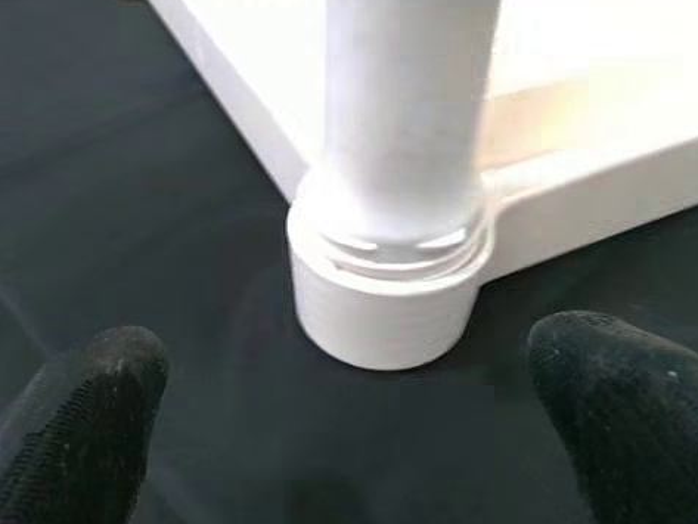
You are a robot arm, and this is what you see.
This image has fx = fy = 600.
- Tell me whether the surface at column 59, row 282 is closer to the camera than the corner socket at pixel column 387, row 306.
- No.
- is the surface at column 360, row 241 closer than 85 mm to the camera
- No.
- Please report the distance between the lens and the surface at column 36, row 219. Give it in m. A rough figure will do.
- 0.22 m.
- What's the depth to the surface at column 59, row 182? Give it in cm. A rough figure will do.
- 23 cm.
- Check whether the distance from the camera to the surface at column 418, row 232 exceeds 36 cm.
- No.
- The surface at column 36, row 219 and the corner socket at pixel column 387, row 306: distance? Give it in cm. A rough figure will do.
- 15 cm.
